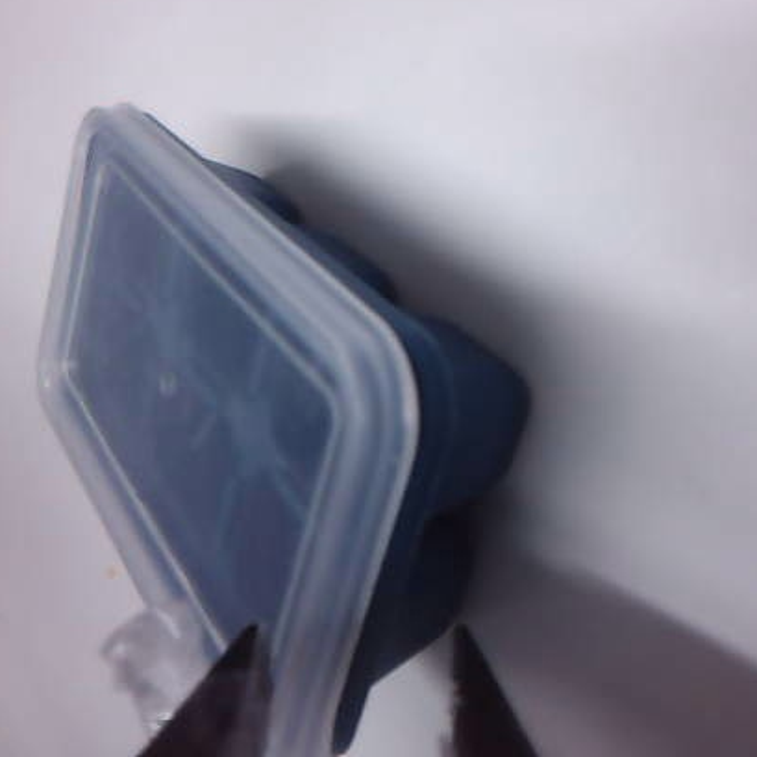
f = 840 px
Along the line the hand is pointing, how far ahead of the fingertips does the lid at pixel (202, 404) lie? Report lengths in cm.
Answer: 4.8 centimetres
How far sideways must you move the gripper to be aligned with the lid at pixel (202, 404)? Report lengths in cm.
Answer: left 3.0 centimetres
